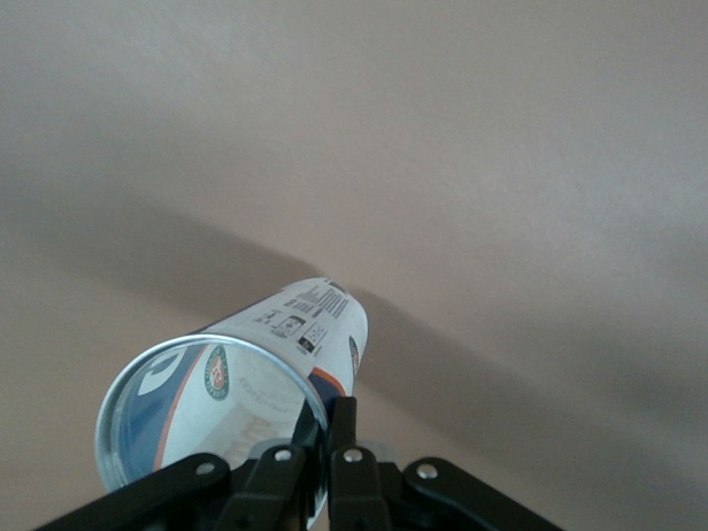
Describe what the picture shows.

A black gripper is at a white, blue and orange cylindrical container in front of a plain beige surface with soft shadows.

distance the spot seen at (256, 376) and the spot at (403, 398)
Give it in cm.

20.4 cm.

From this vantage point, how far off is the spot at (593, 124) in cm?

33.5 cm.

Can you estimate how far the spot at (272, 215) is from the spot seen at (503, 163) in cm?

18.7 cm.

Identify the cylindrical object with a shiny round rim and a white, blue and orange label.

It is a can or canister with a printed label.

